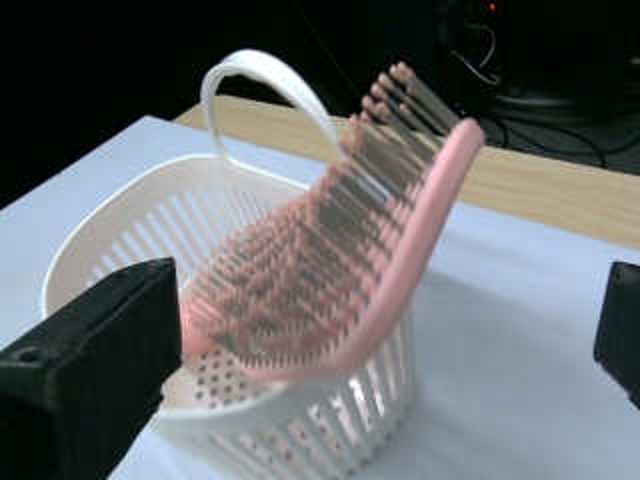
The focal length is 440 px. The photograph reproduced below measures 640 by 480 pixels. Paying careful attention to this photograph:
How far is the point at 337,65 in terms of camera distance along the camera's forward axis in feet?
4.223

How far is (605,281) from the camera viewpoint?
0.767ft

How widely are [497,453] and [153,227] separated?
8.07 inches

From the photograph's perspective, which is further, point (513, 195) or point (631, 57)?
point (631, 57)

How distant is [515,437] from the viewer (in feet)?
0.623

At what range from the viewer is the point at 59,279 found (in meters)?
0.190

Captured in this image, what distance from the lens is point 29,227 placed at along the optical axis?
0.420 metres

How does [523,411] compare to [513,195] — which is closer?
[523,411]

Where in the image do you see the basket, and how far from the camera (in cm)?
[121,225], 22.8 cm

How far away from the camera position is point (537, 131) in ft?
4.641

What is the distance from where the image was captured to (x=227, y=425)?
0.134 metres

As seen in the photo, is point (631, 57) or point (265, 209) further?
point (631, 57)

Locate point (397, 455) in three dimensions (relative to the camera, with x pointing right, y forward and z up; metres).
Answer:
(0.036, 0.198, -0.099)

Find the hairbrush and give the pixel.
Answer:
[361, 261]

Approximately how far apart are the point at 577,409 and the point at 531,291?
0.069m

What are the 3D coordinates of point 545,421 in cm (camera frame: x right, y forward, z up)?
(10.2, 19.1, -8.2)

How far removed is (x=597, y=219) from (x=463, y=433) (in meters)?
0.191

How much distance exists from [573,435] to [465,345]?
0.205 feet

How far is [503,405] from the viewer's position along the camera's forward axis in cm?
20.0
